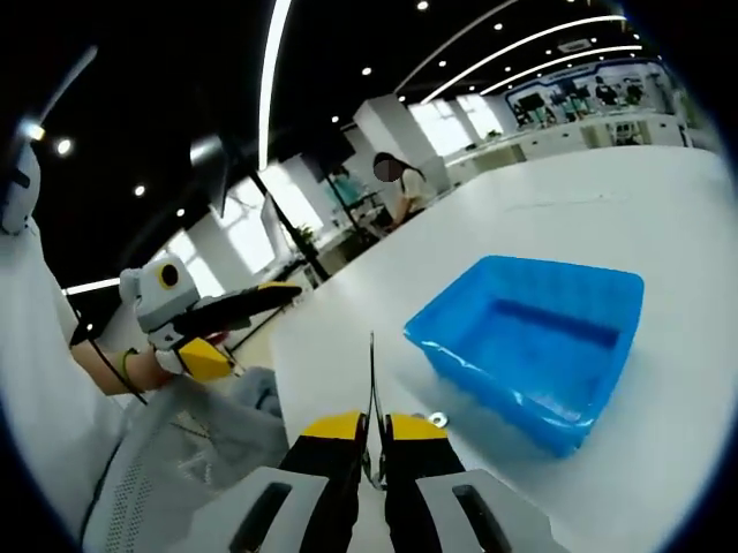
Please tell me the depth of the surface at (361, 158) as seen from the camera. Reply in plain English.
The depth is 4.27 m.
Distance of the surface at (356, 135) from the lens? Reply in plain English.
Somewhere near 4.18 m.
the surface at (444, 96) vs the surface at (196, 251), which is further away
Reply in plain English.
The surface at (444, 96) is deeper.
